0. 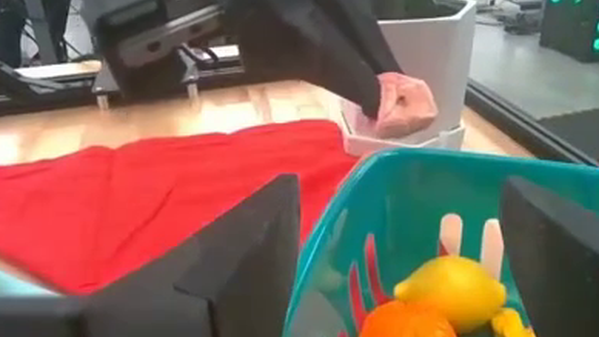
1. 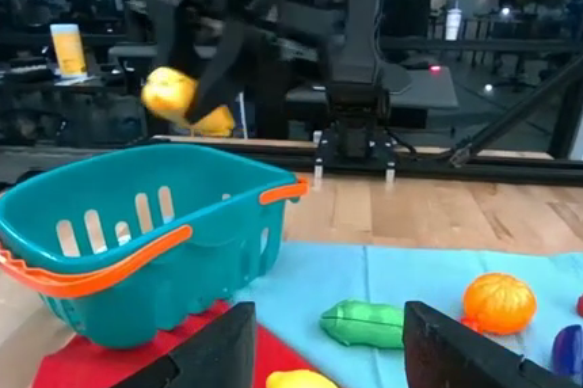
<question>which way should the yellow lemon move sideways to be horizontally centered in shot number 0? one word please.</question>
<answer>left</answer>
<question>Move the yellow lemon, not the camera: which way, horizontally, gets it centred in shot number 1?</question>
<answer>right</answer>
